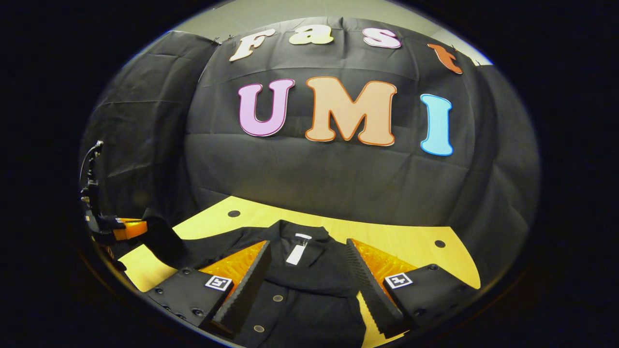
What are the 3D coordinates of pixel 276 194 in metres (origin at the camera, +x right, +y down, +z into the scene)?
(-0.139, 0.025, 0.750)

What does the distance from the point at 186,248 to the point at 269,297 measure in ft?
1.029

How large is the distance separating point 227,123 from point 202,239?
2.101 ft

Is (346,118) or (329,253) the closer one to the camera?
(329,253)

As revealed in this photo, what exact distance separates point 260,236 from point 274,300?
0.267 metres

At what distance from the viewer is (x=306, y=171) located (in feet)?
2.206

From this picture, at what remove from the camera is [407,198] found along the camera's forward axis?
22.68 inches

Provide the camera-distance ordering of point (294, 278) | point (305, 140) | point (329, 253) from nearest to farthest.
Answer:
point (294, 278), point (329, 253), point (305, 140)

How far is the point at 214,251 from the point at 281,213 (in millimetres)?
355

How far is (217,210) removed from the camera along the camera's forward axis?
0.646 metres

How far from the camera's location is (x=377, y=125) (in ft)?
1.714

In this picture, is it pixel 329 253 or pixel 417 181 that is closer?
pixel 329 253

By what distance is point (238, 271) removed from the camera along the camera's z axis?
3.43 inches

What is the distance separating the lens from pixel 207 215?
59.6 centimetres

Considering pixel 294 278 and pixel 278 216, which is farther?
pixel 278 216

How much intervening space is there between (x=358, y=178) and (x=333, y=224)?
230mm

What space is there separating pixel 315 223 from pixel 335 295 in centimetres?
36.4

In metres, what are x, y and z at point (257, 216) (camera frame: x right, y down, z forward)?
(-0.201, 0.131, 0.643)

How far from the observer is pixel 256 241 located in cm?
46.1

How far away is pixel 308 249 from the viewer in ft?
1.458

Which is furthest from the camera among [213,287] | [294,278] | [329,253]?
[329,253]

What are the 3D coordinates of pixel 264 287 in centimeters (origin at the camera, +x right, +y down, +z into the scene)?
(-9.8, 26.3, 29.9)

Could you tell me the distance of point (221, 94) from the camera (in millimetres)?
638
